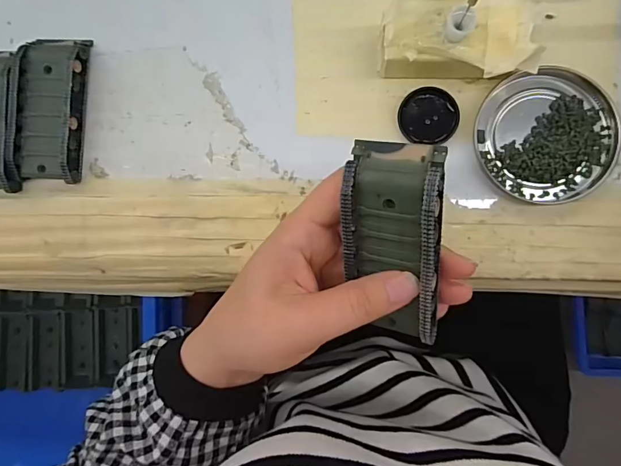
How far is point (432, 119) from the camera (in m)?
0.259
